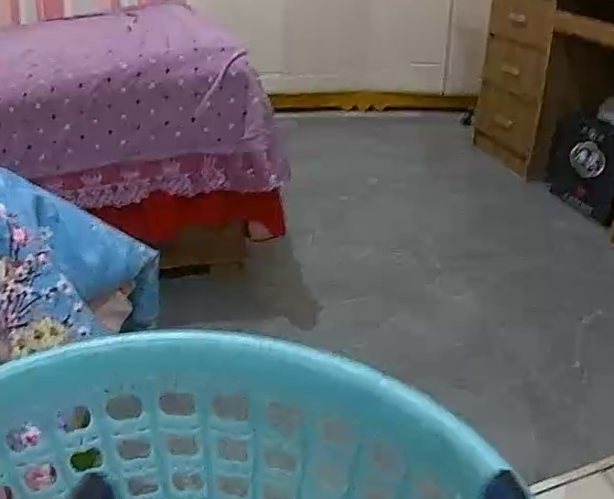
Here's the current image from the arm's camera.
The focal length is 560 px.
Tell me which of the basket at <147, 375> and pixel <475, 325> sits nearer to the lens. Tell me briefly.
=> It's the basket at <147, 375>.
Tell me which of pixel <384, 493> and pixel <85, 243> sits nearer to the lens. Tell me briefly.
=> It's pixel <384, 493>.
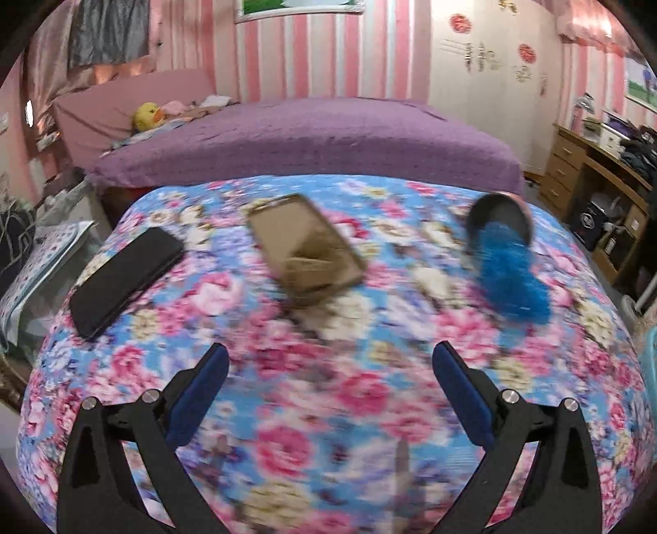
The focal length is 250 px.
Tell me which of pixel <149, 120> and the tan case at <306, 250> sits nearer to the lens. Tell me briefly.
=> It's the tan case at <306, 250>.
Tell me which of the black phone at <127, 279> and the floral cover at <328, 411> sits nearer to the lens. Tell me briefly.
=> It's the floral cover.
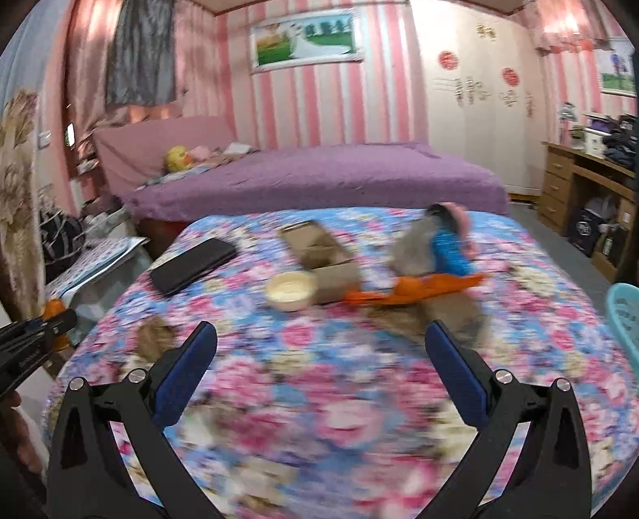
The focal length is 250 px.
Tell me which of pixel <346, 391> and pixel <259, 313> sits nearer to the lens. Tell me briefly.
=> It's pixel <346, 391>.
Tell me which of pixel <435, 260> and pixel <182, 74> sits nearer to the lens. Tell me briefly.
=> It's pixel <435, 260>.
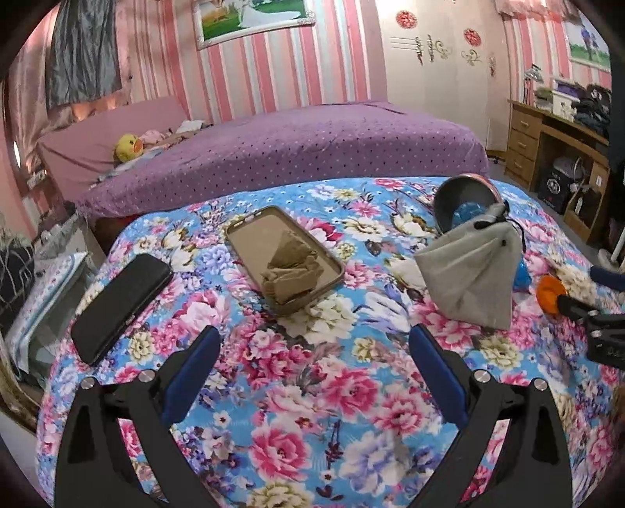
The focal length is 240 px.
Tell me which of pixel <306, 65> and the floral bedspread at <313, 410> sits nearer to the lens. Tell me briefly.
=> It's the floral bedspread at <313, 410>.
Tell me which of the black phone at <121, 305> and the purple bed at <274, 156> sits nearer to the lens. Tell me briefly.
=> It's the black phone.
